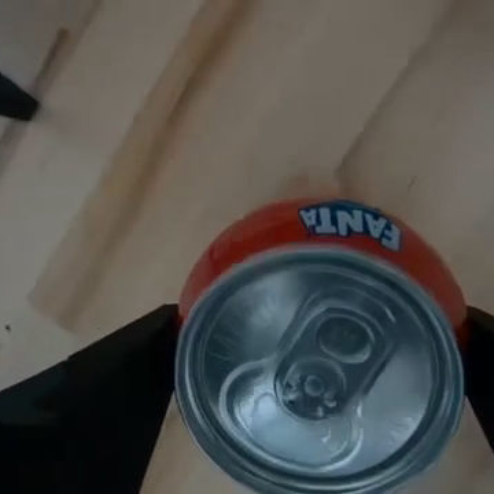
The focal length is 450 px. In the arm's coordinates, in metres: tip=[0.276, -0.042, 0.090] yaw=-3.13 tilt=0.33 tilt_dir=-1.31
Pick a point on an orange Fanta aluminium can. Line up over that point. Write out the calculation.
Orange Fanta aluminium can: pixel (320, 360)
Where the gripper would land: (319, 328)
Error right in the image ~ 0.000 m
Error up in the image ~ -0.001 m
Image right, in the arm's axes = (cos(yaw), sin(yaw)) = (cos(-3.13), sin(-3.13)) = (-1.000, -0.012)
Image up, in the arm's axes = (-sin(yaw), cos(yaw)) = (0.012, -1.000)
Move = error right * image right + error up * image up = 0.000 * (-1.000, -0.012) + (-0.001) * (0.012, -1.000) = (0.000, 0.001) m
Goal = tip + move = (0.276, -0.042) + (0.000, 0.001) = (0.276, -0.041) m
Length of the move = sqrt(0.000**2 + 0.001**2) = 0.001 m
Lined up to begin with (within 0.02 m)? 0.001 < 0.02, so yes
